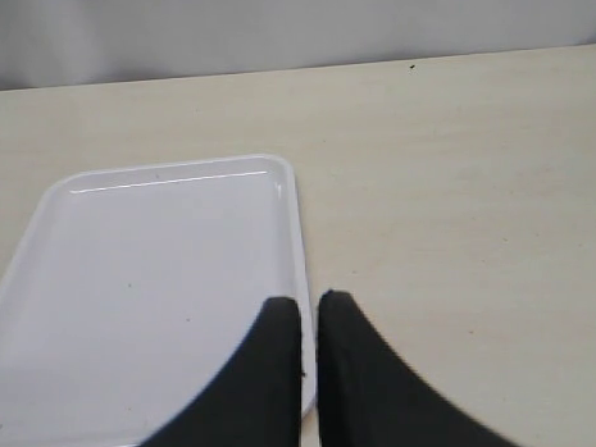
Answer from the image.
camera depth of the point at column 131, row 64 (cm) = 67.7
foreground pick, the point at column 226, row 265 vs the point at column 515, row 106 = point at column 226, row 265
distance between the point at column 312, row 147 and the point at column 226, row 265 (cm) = 15.9
